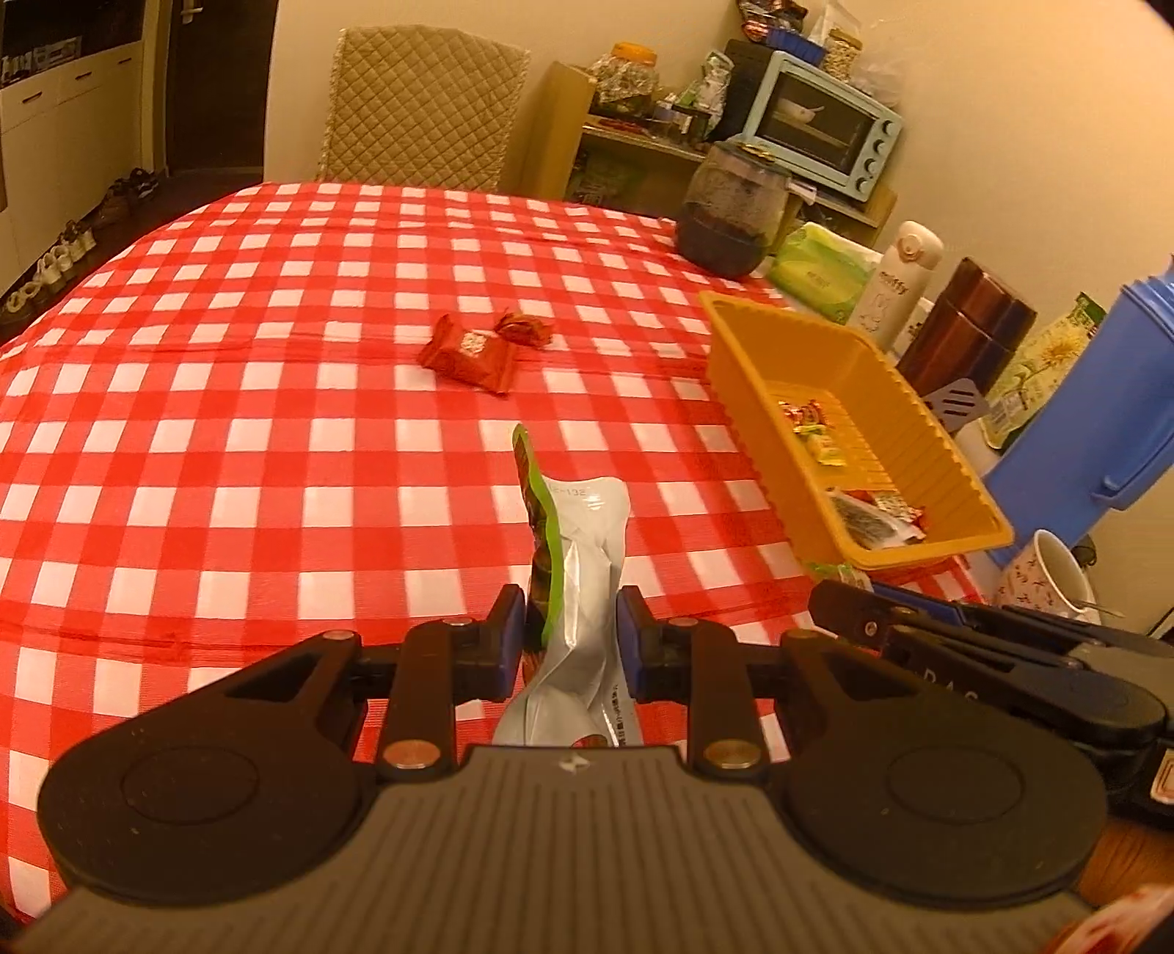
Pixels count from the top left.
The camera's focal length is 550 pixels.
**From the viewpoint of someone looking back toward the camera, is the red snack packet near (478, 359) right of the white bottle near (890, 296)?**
Yes

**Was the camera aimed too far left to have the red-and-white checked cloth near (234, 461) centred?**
No

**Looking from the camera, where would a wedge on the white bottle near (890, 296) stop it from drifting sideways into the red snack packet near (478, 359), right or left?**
Left

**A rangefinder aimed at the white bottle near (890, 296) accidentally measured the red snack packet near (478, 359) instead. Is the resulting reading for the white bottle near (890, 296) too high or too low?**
Too low

